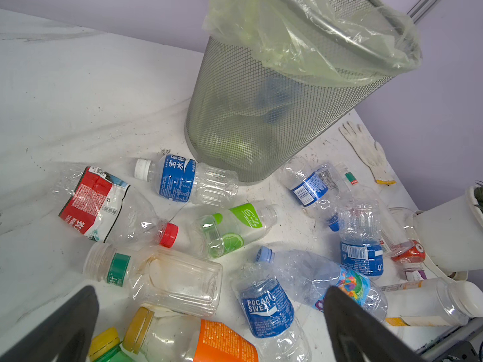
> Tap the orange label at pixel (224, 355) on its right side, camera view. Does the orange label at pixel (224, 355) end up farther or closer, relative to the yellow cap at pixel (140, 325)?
closer
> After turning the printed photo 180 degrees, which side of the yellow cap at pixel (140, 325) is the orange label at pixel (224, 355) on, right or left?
left
